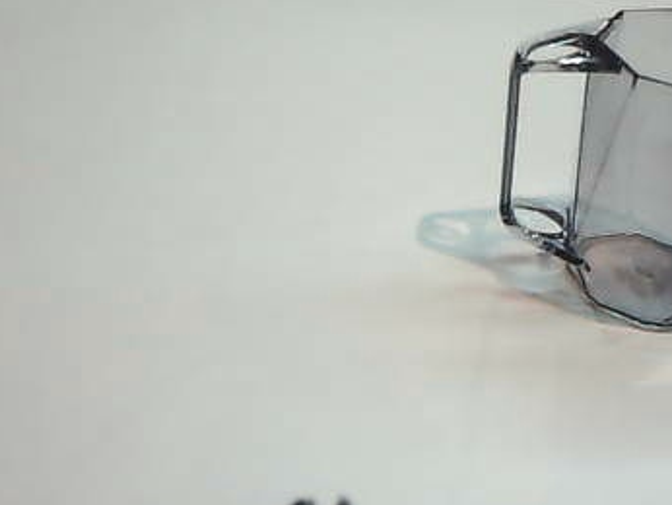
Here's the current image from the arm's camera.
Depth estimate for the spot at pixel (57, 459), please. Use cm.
about 27.8 cm

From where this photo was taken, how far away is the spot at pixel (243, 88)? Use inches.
about 18.6 in

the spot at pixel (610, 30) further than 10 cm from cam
yes

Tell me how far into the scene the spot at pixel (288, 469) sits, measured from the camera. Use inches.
about 10.9 in

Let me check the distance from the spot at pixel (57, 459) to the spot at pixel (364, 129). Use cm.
about 22.7 cm

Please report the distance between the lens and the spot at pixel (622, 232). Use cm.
about 31.1 cm

